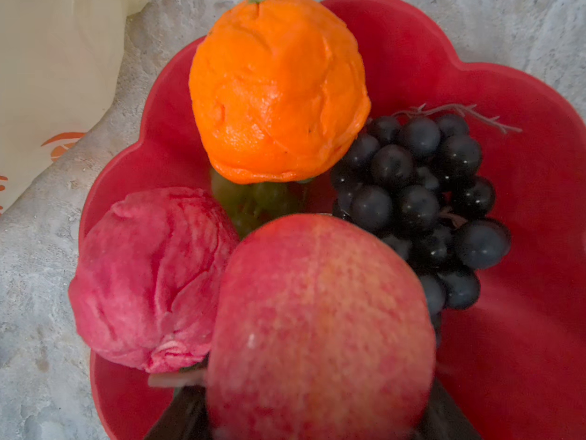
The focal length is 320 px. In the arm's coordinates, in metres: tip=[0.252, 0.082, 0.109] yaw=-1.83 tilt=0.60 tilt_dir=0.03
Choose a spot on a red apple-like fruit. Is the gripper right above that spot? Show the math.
Red apple-like fruit: at (321, 366)
Where the gripper would land: (309, 358)
Gap right in the picture: about 0.008 m
Gap up in the picture: about 0.009 m (measured in the arm's xy plane; from this camera angle, the point appears below the landing spot)
Picture right, in the arm's axes = (cos(yaw), sin(yaw)) = (cos(-1.83), sin(-1.83)) = (-0.256, -0.967)
Picture up, in the arm's axes = (-sin(yaw), cos(yaw)) = (0.967, -0.256)
Move = gap right * picture right + gap up * picture up = 0.008 * (-0.256, -0.967) + 0.009 * (0.967, -0.256) = (0.007, -0.010) m
Target = tip + move = (0.252, 0.082) + (0.007, -0.010) = (0.259, 0.072) m
Length of the move = sqrt(0.007^2 + (-0.010)^2) = 0.012 m
Lined up (within 0.02 m)? 0.012 < 0.02, so yes
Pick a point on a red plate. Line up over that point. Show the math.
Red plate: at (539, 356)
Where the gripper would land: (309, 358)
Gap right in the picture: about 0.092 m
Gap up in the picture: about -0.018 m
Picture right, in the arm's axes = (cos(yaw), sin(yaw)) = (cos(-1.83), sin(-1.83)) = (-0.256, -0.967)
Picture up, in the arm's axes = (-sin(yaw), cos(yaw)) = (0.967, -0.256)
Move = gap right * picture right + gap up * picture up = 0.092 * (-0.256, -0.967) + (-0.018) * (0.967, -0.256) = (-0.041, -0.084) m
Target = tip + move = (0.252, 0.082) + (-0.041, -0.084) = (0.211, -0.002) m
Length of the move = sqrt((-0.041)^2 + (-0.084)^2) = 0.093 m
Already lined up (within 0.02 m)? 0.093 >= 0.02, so no
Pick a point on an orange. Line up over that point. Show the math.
Orange: at (277, 85)
Where the gripper would land: (309, 358)
Gap right in the picture: about -0.010 m
Gap up in the picture: about 0.078 m
Picture right, in the arm's axes = (cos(yaw), sin(yaw)) = (cos(-1.83), sin(-1.83)) = (-0.256, -0.967)
Picture up, in the arm's axes = (-sin(yaw), cos(yaw)) = (0.967, -0.256)
Move = gap right * picture right + gap up * picture up = -0.010 * (-0.256, -0.967) + 0.078 * (0.967, -0.256) = (0.078, -0.010) m
Target = tip + move = (0.252, 0.082) + (0.078, -0.010) = (0.330, 0.072) m
Length of the move = sqrt(0.078^2 + (-0.010)^2) = 0.079 m
Already lined up (within 0.02 m)? 0.079 >= 0.02, so no
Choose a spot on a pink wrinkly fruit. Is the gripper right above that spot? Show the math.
Pink wrinkly fruit: at (143, 291)
Where the gripper would land: (309, 358)
Gap right in the picture: about -0.054 m
Gap up in the picture: about 0.017 m
Picture right, in the arm's axes = (cos(yaw), sin(yaw)) = (cos(-1.83), sin(-1.83)) = (-0.256, -0.967)
Picture up, in the arm's axes = (-sin(yaw), cos(yaw)) = (0.967, -0.256)
Move = gap right * picture right + gap up * picture up = -0.054 * (-0.256, -0.967) + 0.017 * (0.967, -0.256) = (0.030, 0.048) m
Target = tip + move = (0.252, 0.082) + (0.030, 0.048) = (0.282, 0.130) m
Length of the move = sqrt(0.030^2 + 0.048^2) = 0.057 m
Lined up (within 0.02 m)? 0.057 >= 0.02, so no
